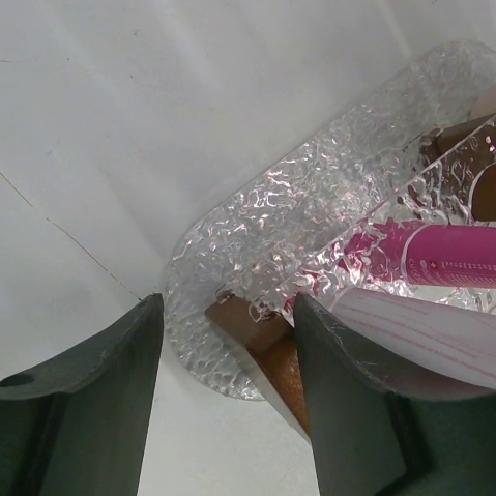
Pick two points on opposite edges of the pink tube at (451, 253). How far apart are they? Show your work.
Real span ≈ 2.5 cm
Edges: (450, 286), (453, 226)
Span in the image = √((453 - 450)² + (286 - 226)²) = 60 px
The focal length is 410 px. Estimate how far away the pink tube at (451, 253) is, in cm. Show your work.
Depth = focal length · real span / span in the image = 410 · 2.5 / 60 = 17.1 cm
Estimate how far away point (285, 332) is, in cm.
15.7
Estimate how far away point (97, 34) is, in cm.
19.6
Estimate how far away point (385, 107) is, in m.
0.247
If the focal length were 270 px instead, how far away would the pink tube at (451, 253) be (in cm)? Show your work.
Depth = focal length · real span / span in the image = 270 · 2.5 / 60 = 11.2 cm
